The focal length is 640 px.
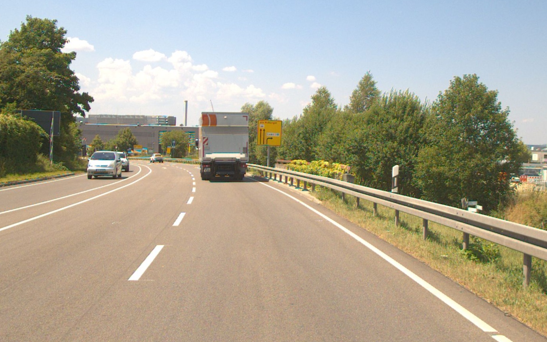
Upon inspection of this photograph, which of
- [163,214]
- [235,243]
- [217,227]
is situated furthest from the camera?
[163,214]

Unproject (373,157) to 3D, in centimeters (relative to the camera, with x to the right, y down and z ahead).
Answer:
(722, -91, 4634)

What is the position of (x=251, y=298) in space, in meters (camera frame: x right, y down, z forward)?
(-0.24, 1.30, 6.89)

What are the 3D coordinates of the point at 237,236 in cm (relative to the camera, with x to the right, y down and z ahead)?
(-65, 113, 1171)

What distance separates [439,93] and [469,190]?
5930 millimetres

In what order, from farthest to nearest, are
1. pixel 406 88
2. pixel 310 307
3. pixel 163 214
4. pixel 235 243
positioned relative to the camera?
pixel 406 88 > pixel 163 214 > pixel 235 243 > pixel 310 307

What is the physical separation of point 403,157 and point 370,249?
118 ft

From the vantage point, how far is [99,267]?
8.52 m

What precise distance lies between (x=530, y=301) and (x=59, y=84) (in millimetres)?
53068

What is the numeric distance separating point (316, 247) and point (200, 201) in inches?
393

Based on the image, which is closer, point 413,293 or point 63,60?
point 413,293

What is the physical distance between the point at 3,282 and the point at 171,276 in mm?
1938

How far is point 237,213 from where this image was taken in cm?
1601

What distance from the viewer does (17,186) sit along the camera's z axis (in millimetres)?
27741

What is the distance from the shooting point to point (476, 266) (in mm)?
8464

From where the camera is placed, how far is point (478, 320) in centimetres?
593

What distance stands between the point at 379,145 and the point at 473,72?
9.73 m

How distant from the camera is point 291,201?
2008cm

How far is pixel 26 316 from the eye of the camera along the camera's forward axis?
19.5ft

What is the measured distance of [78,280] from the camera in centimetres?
764

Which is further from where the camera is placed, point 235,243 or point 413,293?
point 235,243

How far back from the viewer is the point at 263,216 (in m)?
15.6
